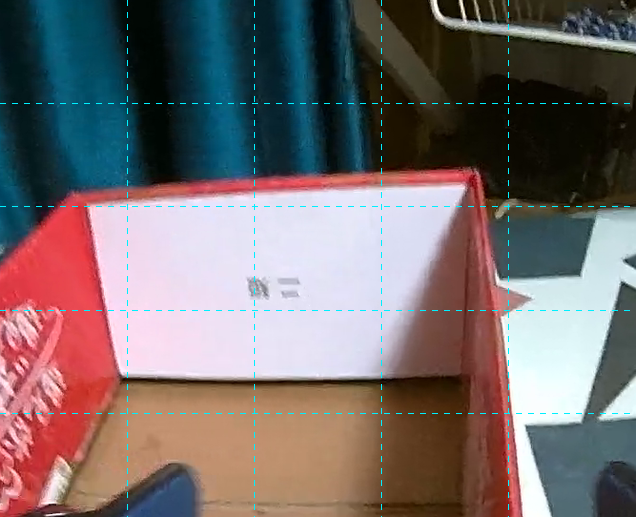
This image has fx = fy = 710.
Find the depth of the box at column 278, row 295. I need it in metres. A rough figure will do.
Roughly 0.38 metres from the viewpoint.

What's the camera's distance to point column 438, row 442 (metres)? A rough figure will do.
Around 0.35 metres.

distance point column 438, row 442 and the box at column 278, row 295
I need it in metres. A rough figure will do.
~0.11 metres

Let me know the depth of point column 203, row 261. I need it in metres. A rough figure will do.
Estimated at 0.38 metres.

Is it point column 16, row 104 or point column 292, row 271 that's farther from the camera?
Point column 16, row 104 is further.

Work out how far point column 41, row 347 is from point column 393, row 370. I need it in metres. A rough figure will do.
The distance is about 0.19 metres.

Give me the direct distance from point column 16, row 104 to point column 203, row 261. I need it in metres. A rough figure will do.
Around 0.32 metres.

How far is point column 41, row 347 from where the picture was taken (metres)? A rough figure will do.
Point column 41, row 347 sits about 0.33 metres away.

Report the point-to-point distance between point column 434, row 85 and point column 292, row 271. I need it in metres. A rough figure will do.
Estimated: 0.70 metres.

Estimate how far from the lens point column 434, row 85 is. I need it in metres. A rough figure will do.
Roughly 1.01 metres from the viewpoint.

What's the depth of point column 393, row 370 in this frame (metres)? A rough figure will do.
Estimated at 0.39 metres.

